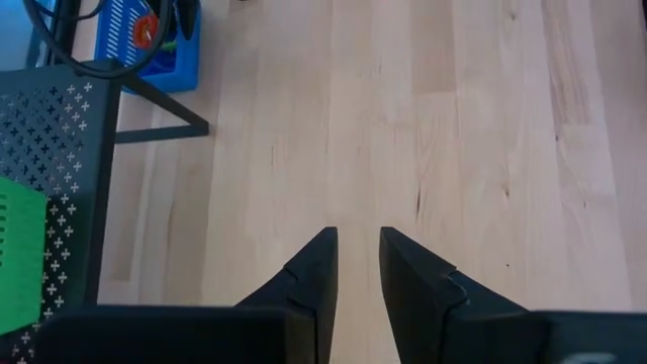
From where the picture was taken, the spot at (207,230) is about 38.0 centimetres away.
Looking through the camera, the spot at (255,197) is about 37.7 centimetres away.
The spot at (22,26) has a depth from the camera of 48.3 centimetres.
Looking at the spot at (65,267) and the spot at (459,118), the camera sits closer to the spot at (65,267).
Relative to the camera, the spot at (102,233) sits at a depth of 23.9 centimetres.
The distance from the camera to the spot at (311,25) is 40.7 centimetres.
